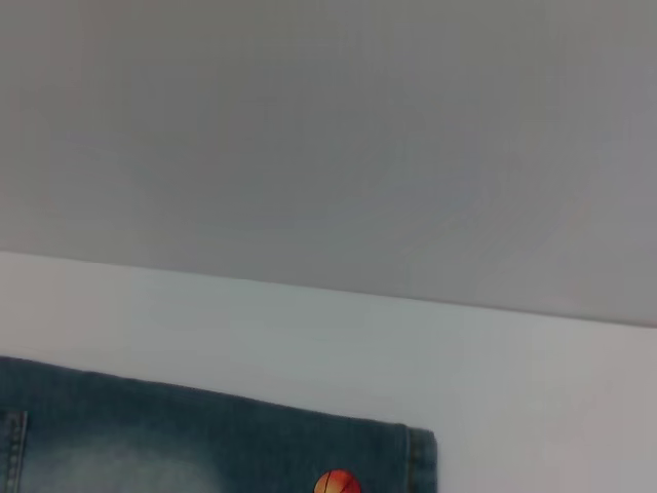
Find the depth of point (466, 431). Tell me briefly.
I'd estimate 39.5 centimetres.
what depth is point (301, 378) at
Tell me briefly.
Around 43.2 centimetres.
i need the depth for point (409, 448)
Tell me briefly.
It's 38.3 centimetres away.
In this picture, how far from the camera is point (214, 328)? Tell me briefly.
It's roughly 47.6 centimetres from the lens.
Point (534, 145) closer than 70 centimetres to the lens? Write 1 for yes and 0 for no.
1
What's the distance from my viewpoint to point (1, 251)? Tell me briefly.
Maybe 56.1 centimetres.
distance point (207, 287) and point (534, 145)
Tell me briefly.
Somewhere around 28.0 centimetres.
